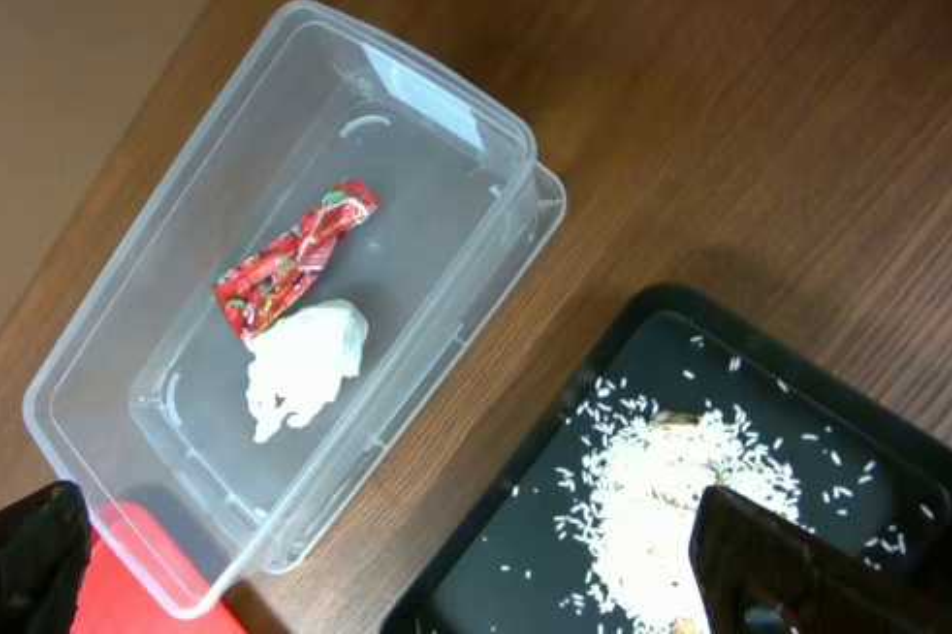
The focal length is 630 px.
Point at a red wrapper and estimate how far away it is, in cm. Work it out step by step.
Position in the image: (260, 287)
Edge pixels: (226, 319), (365, 189)
Span in pixels = √((365 − 226)² + (319 − 189)²) = 190 px
Real span ≈ 13.4 cm
Depth = focal length × real span / span in pixels = 630 × 13.4 / 190 = 44.4 cm
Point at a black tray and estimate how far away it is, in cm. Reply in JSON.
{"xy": [470, 596], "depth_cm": 37.3}
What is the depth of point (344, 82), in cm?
44.9
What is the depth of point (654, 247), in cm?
37.0
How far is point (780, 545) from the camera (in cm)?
7.4
